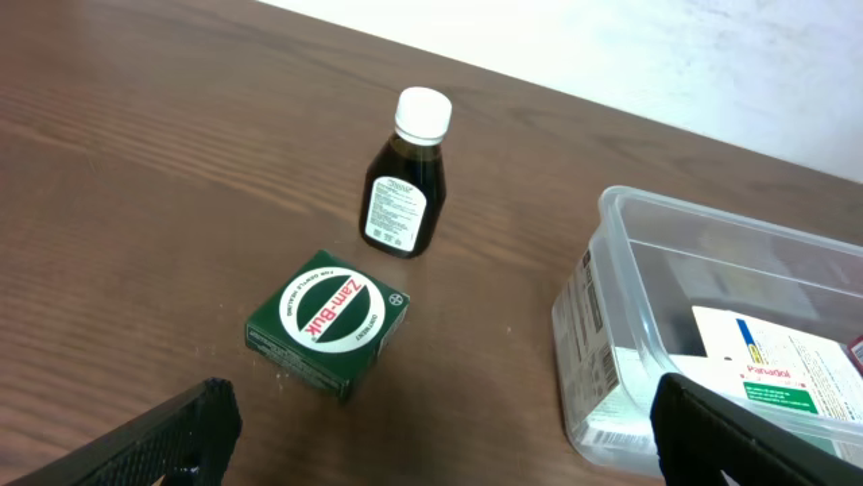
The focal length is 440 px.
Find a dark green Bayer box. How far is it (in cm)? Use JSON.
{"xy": [321, 326], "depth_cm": 22.9}
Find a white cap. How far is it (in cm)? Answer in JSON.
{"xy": [424, 110], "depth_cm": 24.1}
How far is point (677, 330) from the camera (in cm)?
30.3
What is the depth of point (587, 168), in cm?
45.8
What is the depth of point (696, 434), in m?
0.07
